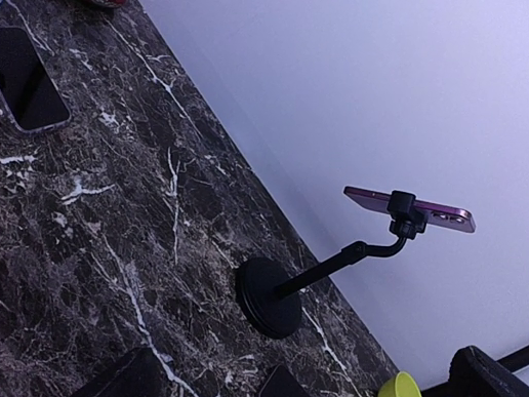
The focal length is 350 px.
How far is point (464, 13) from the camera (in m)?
0.477
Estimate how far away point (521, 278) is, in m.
0.562
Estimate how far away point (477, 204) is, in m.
0.554
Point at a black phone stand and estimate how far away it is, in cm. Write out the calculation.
Position in the image: (266, 290)
Endpoints: (242, 310), (426, 218)
Size in the image = sqrt((426 - 242)^2 + (310 - 218)^2) = 206 px
Real size: about 23.2 cm
Distance from the camera = focal length * real size / size in the image = 350 * 23.2 / 206 = 39.4 cm
